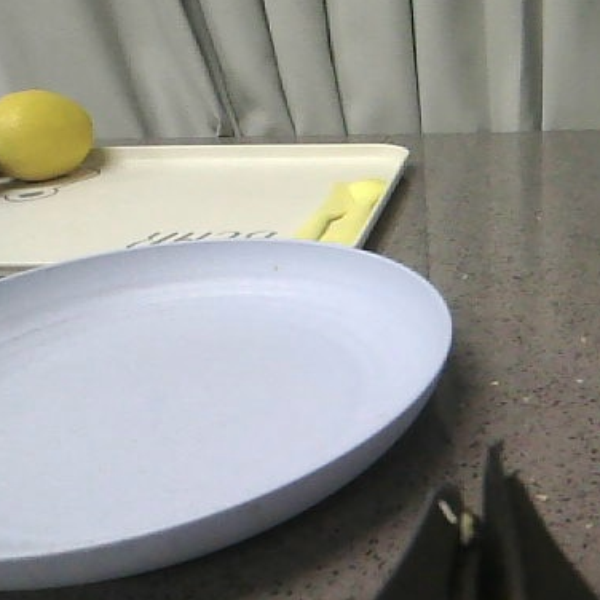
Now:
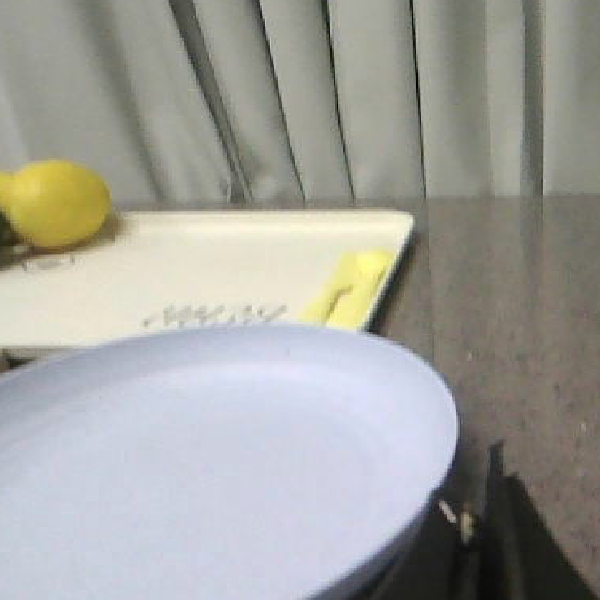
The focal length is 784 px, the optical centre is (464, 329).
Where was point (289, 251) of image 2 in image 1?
[280, 182]
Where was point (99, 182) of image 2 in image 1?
[83, 112]
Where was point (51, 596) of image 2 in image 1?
[24, 496]
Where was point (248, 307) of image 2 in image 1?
[236, 233]
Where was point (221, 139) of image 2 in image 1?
[209, 73]
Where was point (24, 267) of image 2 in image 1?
[5, 197]
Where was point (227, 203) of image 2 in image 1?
[216, 139]
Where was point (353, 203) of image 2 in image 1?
[346, 139]
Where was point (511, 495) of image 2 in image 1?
on the gripper
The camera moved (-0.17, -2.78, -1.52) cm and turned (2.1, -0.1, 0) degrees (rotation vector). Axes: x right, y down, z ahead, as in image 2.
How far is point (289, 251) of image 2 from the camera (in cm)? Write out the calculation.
In image 1: (280, 182)
Lens distortion: small
With the camera's turn undone = (280, 182) rotated by (-2.1, 0.1, 0) degrees = (283, 212)
Parallax in y = 212 − 251 = -39 px
Pixels from centre = 212 − 329 = -117 px
Depth = (focal length × move down − pixels from centre × move ahead) ÷ parallax = (784 × (-2.78) − (-117) × (-1.52)) ÷ (-39) = (-2179.52 − 177.84) ÷ (-39) = -2357.36 ÷ (-39) = 60.4 cm
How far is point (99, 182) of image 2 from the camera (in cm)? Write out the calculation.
In image 1: (83, 112)
Lens distortion: small
With the camera's turn undone = (83, 112) rotated by (-2.1, 0.1, 0) degrees = (88, 143)
Parallax in y = 143 − 182 = -39 px
Pixels from centre = 143 − 329 = -186 px
Depth = (focal length × move down − pixels from centre × move ahead) ÷ parallax = (784 × (-2.78) − (-186) × (-1.52)) ÷ (-39) = (-2179.52 − 282.72) ÷ (-39) = -2462.24 ÷ (-39) = 63.1 cm
